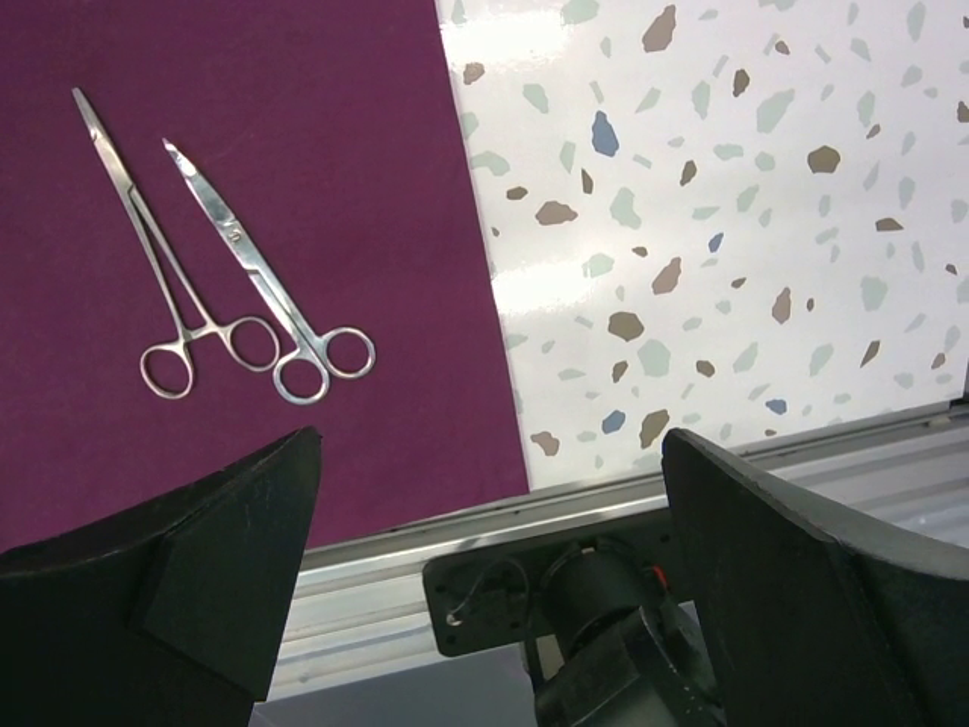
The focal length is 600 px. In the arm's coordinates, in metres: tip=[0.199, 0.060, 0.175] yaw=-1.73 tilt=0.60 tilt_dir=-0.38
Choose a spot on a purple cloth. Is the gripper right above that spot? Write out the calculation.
Purple cloth: pixel (311, 106)
Where the gripper would land: (446, 315)
Gap right in the picture ≈ -0.058 m
Gap up in the picture ≈ 0.098 m
Picture right, in the arm's axes = (cos(yaw), sin(yaw)) = (cos(-1.73), sin(-1.73)) = (-0.159, -0.987)
Picture up, in the arm's axes = (-sin(yaw), cos(yaw)) = (0.987, -0.159)
Move = gap right × picture right + gap up × picture up = -0.058 × (-0.159, -0.987) + 0.098 × (0.987, -0.159) = (0.106, 0.042) m
New position = tip + move = (0.199, 0.060) + (0.106, 0.042) = (0.305, 0.102) m
Length of the move = √(0.106² + 0.042²) = 0.114 m
Lined up (within 0.02 m)? 0.114 ≥ 0.02, so no
